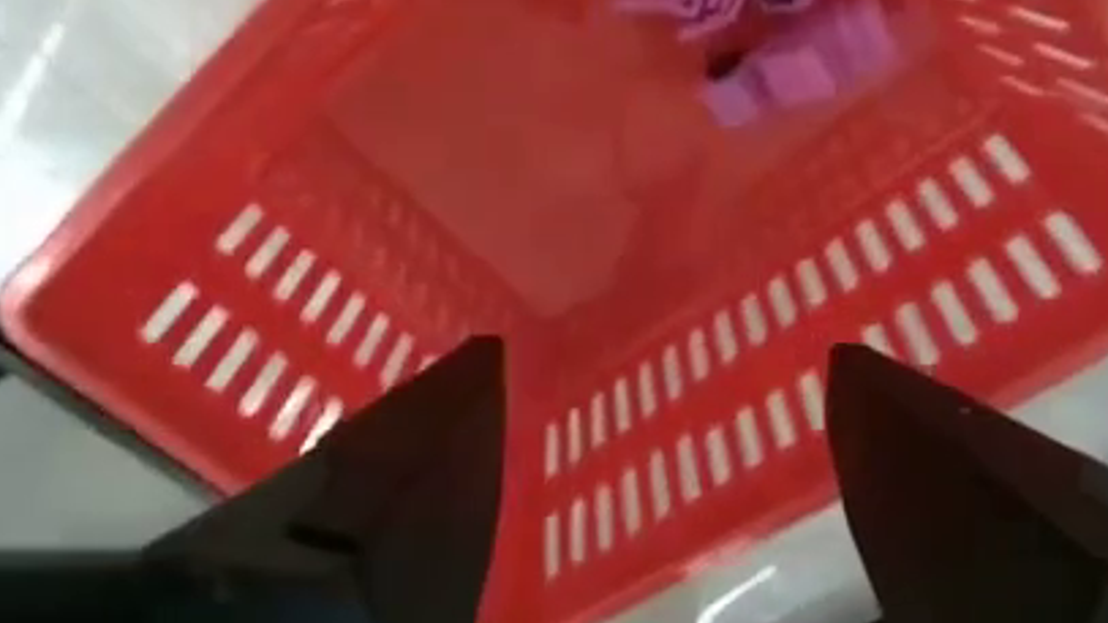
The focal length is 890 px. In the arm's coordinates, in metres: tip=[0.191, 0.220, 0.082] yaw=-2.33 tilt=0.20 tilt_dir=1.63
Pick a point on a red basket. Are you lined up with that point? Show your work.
Red basket: pixel (611, 224)
Where the gripper would land: (692, 158)
Error right in the picture ≈ -0.015 m
Error up in the picture ≈ -0.016 m
Picture right, in the arm's axes = (cos(yaw), sin(yaw)) = (cos(-2.33), sin(-2.33)) = (-0.688, -0.725)
Picture up, in the arm's axes = (-sin(yaw), cos(yaw)) = (0.725, -0.688)
Move = error right * picture right + error up * picture up = -0.015 * (-0.688, -0.725) + (-0.016) * (0.725, -0.688) = (-0.001, 0.022) m
Target = tip + move = (0.191, 0.220) + (-0.001, 0.022) = (0.190, 0.242) m
Length of the move = sqrt((-0.001)^2 + 0.022^2) = 0.022 m
Lined up (within 0.02 m)? 0.022 >= 0.02, so no
